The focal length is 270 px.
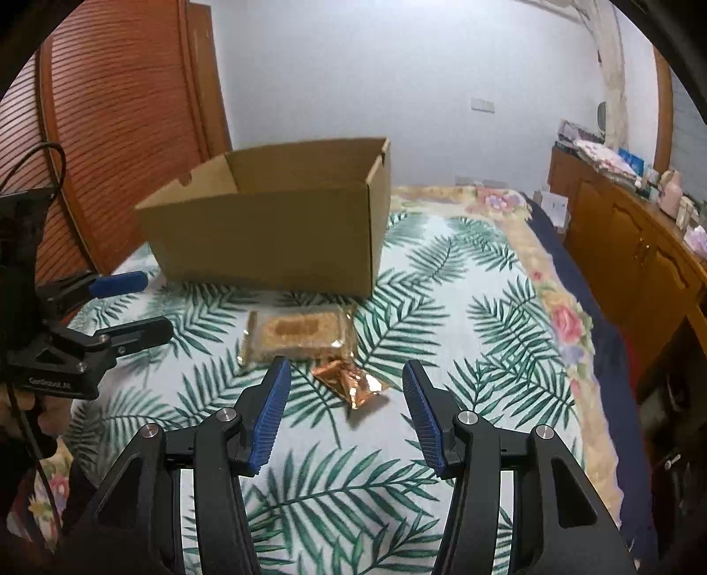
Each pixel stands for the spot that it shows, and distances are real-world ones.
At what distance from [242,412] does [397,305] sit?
214mm

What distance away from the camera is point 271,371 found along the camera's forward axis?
105 mm

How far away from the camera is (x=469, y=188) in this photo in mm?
1128

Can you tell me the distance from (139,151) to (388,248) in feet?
3.228

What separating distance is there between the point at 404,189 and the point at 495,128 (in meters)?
1.067

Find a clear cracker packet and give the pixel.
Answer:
(298, 334)

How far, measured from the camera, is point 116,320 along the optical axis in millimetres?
290

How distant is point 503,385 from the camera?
192 millimetres

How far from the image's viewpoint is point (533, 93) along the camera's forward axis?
117.2cm

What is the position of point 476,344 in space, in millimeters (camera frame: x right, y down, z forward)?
(119, 46, 228)

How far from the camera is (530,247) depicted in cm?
79.2

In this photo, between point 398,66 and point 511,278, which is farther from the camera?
point 398,66

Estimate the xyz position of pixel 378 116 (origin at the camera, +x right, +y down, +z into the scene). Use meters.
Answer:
(0.233, -1.250, 1.629)

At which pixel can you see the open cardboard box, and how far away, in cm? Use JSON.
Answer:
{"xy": [270, 235], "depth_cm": 25.2}

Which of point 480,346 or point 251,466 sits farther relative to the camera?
point 480,346

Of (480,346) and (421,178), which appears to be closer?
(480,346)

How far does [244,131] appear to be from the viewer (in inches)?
73.35

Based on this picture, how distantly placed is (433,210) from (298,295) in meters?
0.911

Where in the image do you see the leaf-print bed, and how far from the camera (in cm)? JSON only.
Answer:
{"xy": [442, 283], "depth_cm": 29.5}

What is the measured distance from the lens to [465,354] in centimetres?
22.1

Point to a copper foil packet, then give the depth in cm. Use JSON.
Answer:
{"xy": [351, 381], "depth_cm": 19.3}
